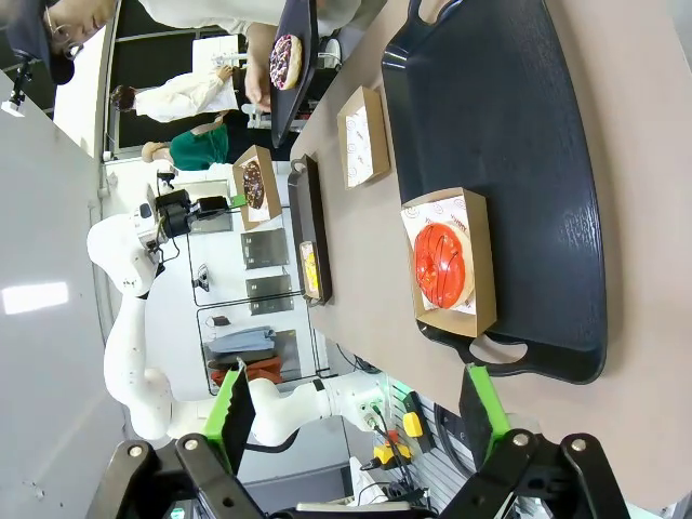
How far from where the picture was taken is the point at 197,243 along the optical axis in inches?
169.27

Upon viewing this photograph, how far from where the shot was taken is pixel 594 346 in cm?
25.9

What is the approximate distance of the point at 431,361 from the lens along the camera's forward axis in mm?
523

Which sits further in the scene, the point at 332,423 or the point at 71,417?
the point at 332,423

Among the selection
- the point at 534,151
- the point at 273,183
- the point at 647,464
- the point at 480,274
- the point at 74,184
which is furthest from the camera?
the point at 74,184

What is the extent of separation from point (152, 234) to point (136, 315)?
212 mm

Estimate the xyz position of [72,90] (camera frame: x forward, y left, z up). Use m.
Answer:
(3.410, 3.232, 2.068)

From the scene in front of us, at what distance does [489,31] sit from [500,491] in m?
0.375

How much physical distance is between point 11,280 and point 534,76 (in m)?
3.018

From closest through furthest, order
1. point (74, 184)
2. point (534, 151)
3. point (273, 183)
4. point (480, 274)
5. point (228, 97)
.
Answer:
point (534, 151) < point (480, 274) < point (273, 183) < point (228, 97) < point (74, 184)

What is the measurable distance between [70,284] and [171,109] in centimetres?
211.6

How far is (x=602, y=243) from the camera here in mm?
241

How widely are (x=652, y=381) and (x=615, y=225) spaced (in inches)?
4.52

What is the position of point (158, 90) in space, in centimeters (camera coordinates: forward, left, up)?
(212.3, 123.2, 113.7)

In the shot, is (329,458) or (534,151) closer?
(534,151)

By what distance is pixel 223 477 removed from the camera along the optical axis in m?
0.080

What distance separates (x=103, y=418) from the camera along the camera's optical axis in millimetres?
3191

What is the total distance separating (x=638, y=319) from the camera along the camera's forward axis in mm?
222

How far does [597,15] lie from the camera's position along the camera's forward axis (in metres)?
0.200

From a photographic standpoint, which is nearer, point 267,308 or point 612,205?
point 612,205

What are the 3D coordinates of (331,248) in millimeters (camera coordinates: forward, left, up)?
(913, 46, 47)

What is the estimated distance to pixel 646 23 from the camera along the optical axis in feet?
0.544

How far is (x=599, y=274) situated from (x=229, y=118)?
320.2 centimetres
